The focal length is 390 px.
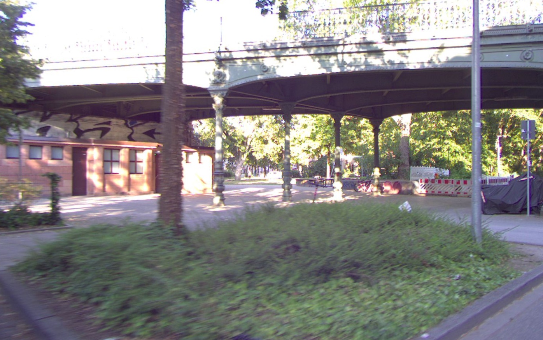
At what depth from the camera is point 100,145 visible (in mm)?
19189

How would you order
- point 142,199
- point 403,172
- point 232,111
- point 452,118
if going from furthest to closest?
point 452,118 > point 403,172 > point 232,111 > point 142,199

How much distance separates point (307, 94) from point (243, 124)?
41314 millimetres

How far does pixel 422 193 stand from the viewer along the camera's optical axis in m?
25.7

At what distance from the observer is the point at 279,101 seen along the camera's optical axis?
1880 cm

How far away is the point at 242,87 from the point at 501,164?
3108 centimetres

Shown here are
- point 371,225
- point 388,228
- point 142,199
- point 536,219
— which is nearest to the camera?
point 371,225

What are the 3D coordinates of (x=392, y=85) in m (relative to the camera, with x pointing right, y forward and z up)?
(5.58, 18.23, 3.77)

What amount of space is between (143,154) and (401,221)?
56.7 ft

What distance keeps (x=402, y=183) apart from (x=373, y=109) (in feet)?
18.0

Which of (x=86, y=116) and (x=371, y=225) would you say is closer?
(x=371, y=225)

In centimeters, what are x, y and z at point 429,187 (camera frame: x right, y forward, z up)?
(1090, 2744, -113)

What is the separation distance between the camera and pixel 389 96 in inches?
848

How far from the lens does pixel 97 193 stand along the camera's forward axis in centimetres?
1914

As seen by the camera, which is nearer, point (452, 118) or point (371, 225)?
point (371, 225)

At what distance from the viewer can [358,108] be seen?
2512 cm

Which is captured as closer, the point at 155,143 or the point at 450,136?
the point at 155,143

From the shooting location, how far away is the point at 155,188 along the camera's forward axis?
21.7m

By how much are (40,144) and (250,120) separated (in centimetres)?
4370

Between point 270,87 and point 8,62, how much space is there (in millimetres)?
12394

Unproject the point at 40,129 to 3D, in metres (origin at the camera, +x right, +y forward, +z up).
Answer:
(-12.55, 20.31, 2.10)

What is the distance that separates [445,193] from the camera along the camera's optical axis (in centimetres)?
2546

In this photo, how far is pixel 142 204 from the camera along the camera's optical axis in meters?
15.4
